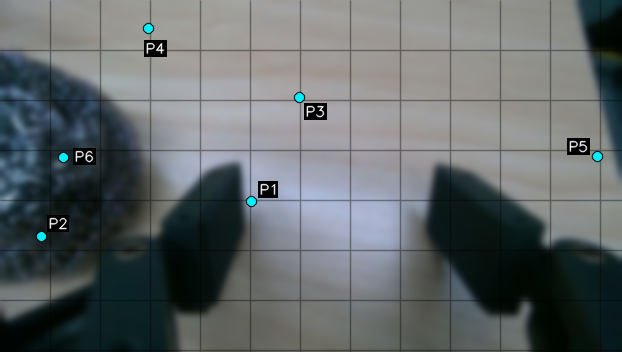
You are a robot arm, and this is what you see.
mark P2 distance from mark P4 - 119 millimeters
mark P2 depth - 74 millimeters
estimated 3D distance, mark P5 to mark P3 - 118 millimeters
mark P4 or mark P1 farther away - mark P4
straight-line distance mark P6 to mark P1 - 54 millimeters
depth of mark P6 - 75 millimeters
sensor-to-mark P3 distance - 134 millimeters
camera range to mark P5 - 121 millimeters
